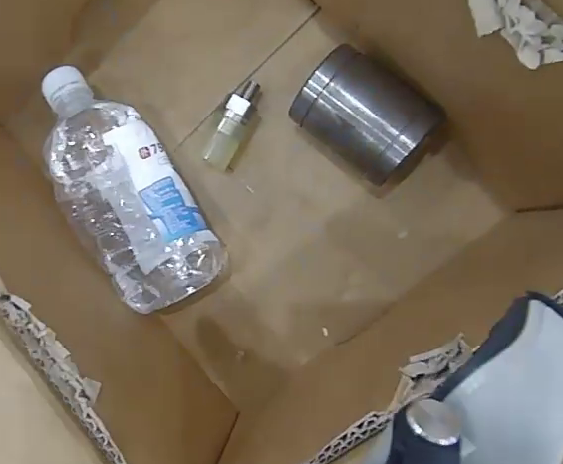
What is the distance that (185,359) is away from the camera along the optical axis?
13.21 inches

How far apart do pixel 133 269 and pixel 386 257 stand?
16.6cm

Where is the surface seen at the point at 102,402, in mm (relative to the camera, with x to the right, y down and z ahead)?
(-84, 84, 214)

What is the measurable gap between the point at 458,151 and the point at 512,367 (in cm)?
26.6

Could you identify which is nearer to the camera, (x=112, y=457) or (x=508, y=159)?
(x=112, y=457)

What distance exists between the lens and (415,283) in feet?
1.112

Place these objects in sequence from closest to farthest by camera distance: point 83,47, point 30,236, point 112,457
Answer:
1. point 112,457
2. point 30,236
3. point 83,47

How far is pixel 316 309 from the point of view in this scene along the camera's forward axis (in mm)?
345

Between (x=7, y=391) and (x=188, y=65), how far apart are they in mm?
253

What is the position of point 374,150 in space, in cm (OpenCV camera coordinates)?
(5.0, -4.3, 29.8)

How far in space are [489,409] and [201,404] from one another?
25.4cm

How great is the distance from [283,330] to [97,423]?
0.167 meters

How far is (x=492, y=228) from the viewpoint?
1.093 feet

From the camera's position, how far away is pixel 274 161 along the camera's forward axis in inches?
13.55

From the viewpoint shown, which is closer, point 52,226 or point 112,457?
point 112,457

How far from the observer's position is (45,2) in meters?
0.297

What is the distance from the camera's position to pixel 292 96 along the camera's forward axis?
13.45 inches

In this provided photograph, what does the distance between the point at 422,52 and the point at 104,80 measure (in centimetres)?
22.3

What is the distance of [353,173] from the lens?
34.1cm

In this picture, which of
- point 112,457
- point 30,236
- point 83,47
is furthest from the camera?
point 83,47

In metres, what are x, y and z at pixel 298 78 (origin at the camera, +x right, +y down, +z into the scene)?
(0.010, -0.100, 0.341)

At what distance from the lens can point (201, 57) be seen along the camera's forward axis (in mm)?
346

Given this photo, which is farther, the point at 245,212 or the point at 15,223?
the point at 245,212
